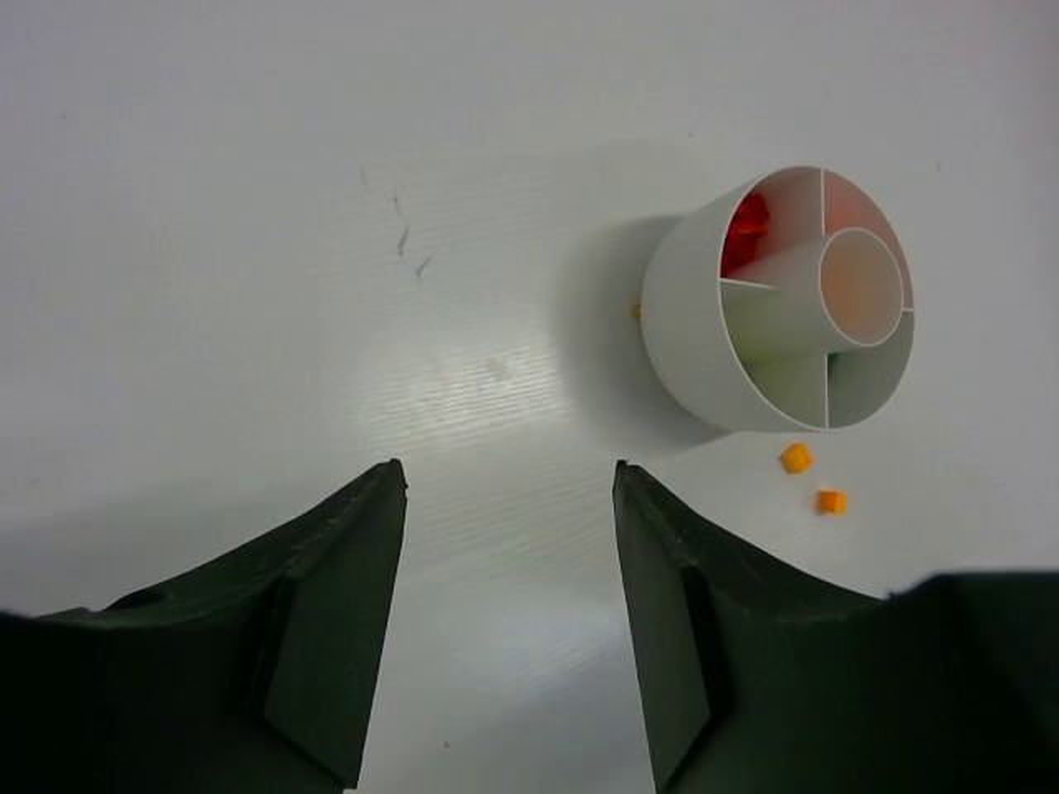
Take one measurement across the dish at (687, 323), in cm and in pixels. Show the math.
True span ≈ 14.8 cm
Edges: (777, 171), (777, 430)
Span in pixels = 430 - 171 = 259 px
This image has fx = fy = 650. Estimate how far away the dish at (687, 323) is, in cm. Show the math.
Depth = focal length · true span / span in pixels = 650 · 14.8 / 259 = 37.1 cm
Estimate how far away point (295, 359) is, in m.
0.328
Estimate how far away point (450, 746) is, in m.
0.346
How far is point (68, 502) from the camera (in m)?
0.285
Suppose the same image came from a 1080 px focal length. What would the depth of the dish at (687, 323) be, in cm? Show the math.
Depth = focal length · true span / span in pixels = 1080 · 14.8 / 259 = 61.7 cm
